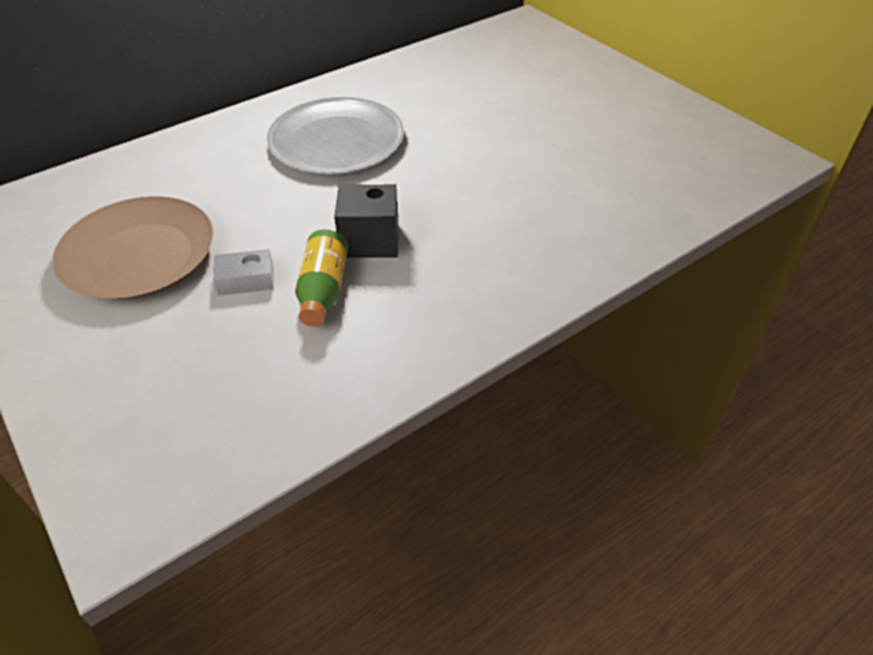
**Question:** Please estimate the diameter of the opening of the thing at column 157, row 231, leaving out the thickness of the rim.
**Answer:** 196 mm

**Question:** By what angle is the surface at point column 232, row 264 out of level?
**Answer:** 0°

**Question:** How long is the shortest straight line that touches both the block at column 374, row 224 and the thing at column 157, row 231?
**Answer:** 161 mm

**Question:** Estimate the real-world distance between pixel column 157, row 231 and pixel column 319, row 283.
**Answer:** 288 mm

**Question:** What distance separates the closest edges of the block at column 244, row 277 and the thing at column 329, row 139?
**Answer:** 179 mm

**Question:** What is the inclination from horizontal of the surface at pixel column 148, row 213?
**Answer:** 31°

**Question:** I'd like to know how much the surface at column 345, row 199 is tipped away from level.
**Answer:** 0°

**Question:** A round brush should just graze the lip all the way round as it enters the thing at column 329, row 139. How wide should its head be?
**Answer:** 201 mm

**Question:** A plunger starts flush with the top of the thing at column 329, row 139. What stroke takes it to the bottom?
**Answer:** 16 mm

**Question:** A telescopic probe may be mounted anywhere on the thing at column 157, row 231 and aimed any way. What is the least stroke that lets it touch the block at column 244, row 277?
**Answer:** 12 mm

